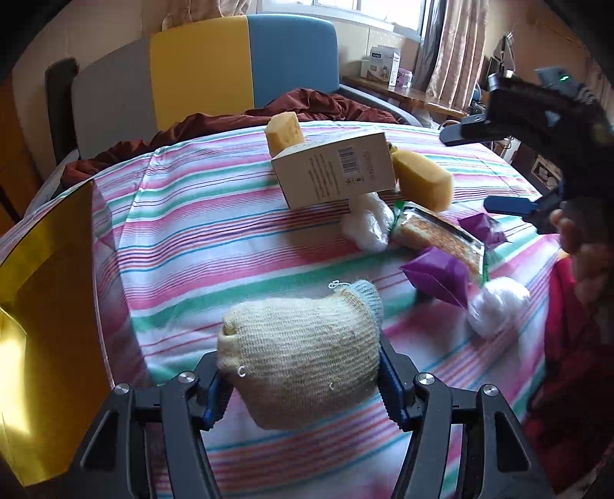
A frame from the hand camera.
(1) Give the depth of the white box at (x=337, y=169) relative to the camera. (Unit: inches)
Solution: ~7.0 in
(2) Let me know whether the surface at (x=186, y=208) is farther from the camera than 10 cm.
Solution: yes
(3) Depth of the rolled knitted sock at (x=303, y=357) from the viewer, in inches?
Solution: ~3.2 in
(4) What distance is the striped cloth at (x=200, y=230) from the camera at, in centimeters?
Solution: ~19.8 cm
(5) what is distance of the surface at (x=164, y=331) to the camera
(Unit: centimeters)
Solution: ~14.0 cm
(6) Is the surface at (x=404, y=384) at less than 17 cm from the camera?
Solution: yes
